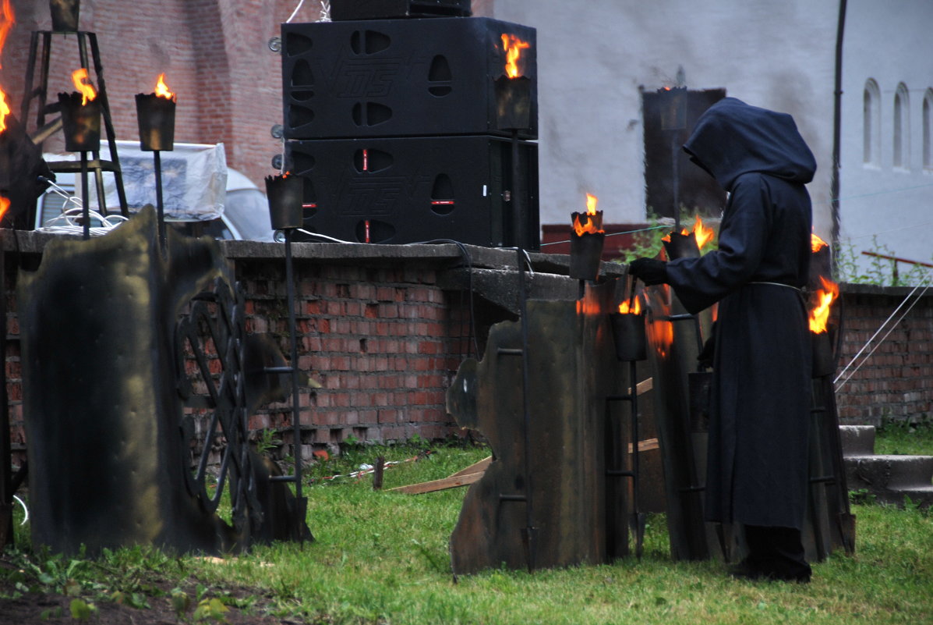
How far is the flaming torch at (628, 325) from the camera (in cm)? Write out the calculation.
Edge pixels: (625, 300), (633, 362)
Actual size ≈ 25.1 cm
Size in the image = √((633 − 625)² + (362 − 300)²) = 63 px
Focal length ≈ 2630 px
Distance = focal length × actual size ÷ size in the image = 2630 × 25.1 ÷ 63 = 1047.8 cm
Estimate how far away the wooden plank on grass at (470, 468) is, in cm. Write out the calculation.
Edge pixels: (448, 477), (490, 456)
Actual size ≈ 24.8 cm
Size in the image = √((490 − 448)² + (477 − 456)²) = 47 px
Distance = focal length × actual size ÷ size in the image = 2630 × 24.8 ÷ 47 = 1387.7 cm
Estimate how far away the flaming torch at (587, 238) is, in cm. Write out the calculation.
Edge pixels: (588, 193), (586, 281)
Actual size ≈ 34.8 cm
Size in the image = √((588 − 586)² + (281 − 193)²) = 88 px
Distance = focal length × actual size ÷ size in the image = 2630 × 34.8 ÷ 88 = 1040.0 cm
